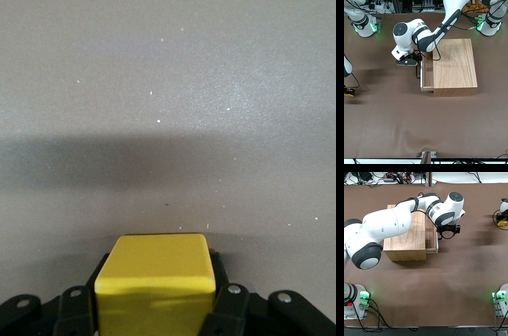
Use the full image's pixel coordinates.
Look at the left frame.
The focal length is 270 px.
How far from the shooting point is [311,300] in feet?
0.519

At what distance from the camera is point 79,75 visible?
14.8 cm

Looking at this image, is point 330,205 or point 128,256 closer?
point 128,256

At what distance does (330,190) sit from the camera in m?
0.149

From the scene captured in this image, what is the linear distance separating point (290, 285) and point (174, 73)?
0.140m

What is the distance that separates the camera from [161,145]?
151 mm

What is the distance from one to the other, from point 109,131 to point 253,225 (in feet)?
0.319

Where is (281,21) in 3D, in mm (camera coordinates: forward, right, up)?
(140, 60, 78)

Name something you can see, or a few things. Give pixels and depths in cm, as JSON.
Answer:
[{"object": "small yellow cube", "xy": [156, 279], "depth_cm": 10.8}]

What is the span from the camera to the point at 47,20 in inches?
5.70

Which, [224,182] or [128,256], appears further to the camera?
[224,182]

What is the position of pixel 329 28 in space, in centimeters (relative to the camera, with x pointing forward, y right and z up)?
(13.9, 8.6, 7.4)

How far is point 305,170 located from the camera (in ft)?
0.488

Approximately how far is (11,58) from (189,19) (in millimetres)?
98

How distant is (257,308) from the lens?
0.105 meters

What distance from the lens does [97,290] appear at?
0.358ft

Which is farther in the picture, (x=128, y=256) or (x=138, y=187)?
(x=138, y=187)

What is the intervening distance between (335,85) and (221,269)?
0.116m
